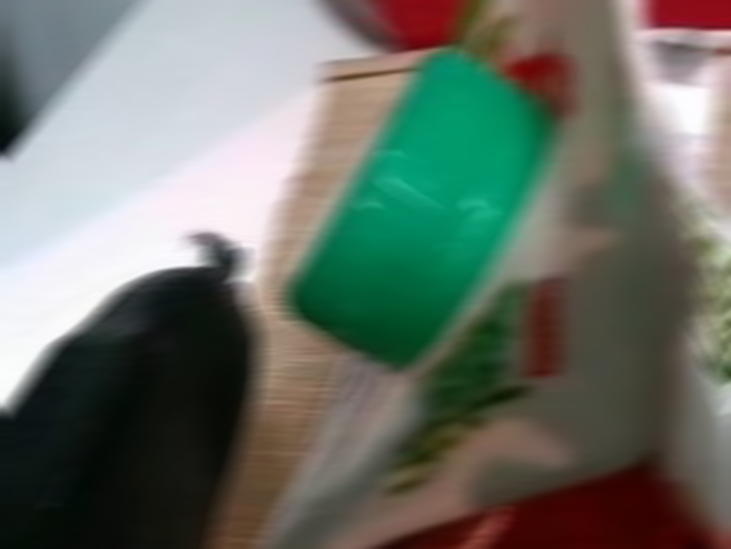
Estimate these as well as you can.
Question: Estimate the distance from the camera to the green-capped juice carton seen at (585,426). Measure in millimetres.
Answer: 80 millimeters

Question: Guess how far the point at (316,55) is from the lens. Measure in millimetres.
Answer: 310 millimeters

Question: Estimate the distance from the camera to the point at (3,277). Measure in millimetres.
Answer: 238 millimeters

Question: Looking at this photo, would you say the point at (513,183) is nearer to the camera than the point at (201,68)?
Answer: yes

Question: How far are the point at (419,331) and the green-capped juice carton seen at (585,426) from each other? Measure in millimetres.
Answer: 21 millimeters

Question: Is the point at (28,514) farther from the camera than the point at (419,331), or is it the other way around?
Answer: the point at (419,331)

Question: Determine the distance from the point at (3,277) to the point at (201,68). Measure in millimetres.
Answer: 106 millimeters

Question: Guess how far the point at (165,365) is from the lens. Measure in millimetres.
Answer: 80 millimeters

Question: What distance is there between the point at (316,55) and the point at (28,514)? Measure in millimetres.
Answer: 260 millimeters

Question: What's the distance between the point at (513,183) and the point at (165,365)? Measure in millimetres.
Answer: 37 millimeters

